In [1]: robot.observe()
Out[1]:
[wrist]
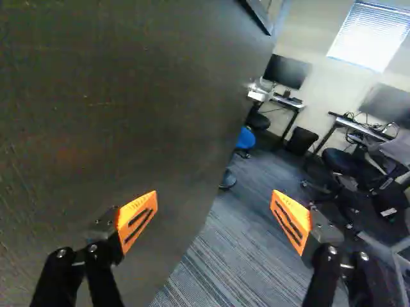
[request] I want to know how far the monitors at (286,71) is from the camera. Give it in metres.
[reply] I'd say 2.32 meters.
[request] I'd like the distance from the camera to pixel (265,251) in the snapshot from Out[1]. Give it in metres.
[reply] Around 1.10 meters.
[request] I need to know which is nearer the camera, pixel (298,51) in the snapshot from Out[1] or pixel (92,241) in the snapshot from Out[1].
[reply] Pixel (92,241) in the snapshot from Out[1] is closest.
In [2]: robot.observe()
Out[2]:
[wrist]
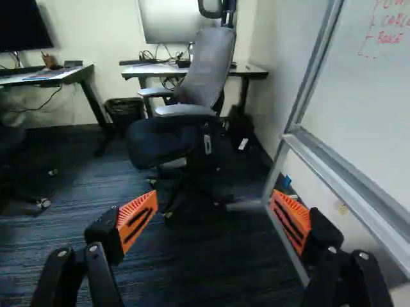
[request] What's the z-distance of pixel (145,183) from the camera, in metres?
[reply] Close to 1.29 meters.
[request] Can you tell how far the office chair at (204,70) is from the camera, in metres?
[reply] Its depth is about 0.80 meters.
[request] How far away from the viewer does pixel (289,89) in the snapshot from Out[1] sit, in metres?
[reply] That's 2.51 meters.
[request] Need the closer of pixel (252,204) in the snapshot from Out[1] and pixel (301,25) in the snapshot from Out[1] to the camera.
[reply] Pixel (252,204) in the snapshot from Out[1], by the look of it.
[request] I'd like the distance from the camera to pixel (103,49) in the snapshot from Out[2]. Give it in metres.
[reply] I'd say 1.47 meters.
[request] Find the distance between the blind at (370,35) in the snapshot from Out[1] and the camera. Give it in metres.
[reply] Estimated at 1.79 meters.
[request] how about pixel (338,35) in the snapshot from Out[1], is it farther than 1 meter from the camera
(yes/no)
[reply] Yes.
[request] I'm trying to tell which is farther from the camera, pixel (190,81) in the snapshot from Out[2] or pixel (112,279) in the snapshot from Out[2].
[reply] Pixel (190,81) in the snapshot from Out[2] is deeper.
